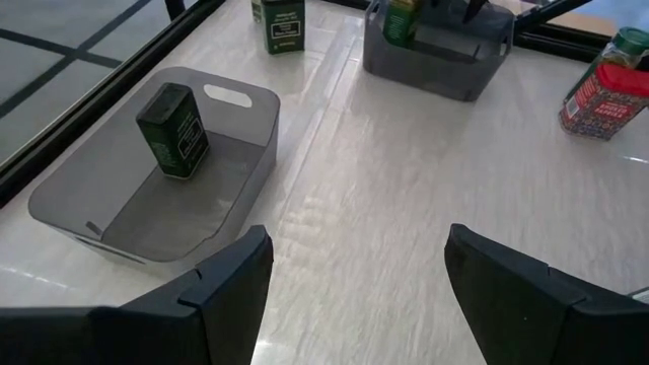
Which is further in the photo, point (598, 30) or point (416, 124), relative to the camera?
point (598, 30)

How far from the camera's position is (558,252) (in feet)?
1.171

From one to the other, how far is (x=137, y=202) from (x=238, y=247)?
1.108ft

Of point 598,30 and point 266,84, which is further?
point 598,30

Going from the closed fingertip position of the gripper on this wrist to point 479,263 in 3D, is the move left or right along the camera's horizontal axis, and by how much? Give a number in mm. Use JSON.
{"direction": "right", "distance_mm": 29}

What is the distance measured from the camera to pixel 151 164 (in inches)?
15.28

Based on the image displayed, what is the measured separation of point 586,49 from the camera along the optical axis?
642 mm

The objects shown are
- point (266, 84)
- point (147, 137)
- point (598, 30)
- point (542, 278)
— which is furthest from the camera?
point (598, 30)

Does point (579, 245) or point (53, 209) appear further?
point (579, 245)

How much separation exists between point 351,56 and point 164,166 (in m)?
0.350

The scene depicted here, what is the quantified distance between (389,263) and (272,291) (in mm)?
122

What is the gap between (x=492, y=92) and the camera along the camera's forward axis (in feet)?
1.719

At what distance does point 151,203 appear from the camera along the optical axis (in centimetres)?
36.6

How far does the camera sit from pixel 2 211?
1.147 feet

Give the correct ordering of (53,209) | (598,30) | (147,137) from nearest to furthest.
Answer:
(53,209) → (147,137) → (598,30)

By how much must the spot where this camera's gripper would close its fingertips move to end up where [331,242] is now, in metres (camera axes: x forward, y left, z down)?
(0.239, 0.006, 0.040)

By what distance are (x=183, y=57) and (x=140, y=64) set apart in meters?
0.064

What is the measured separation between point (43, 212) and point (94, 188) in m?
0.053

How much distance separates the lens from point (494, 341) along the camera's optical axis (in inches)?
3.13

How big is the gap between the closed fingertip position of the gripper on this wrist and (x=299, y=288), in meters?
0.227

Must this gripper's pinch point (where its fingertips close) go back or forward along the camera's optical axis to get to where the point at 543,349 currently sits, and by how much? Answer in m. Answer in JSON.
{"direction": "back", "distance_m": 0.046}

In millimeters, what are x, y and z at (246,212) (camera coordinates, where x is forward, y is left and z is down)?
(349, 85, 27)

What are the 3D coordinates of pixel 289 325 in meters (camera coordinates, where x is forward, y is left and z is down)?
(0.299, 0.034, 0.127)

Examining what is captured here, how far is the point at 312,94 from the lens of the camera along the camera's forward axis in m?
0.486

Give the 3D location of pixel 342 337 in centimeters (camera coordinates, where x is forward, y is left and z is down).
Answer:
(29.6, -1.4, 13.6)

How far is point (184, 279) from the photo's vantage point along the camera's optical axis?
69mm

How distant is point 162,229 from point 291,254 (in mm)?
141
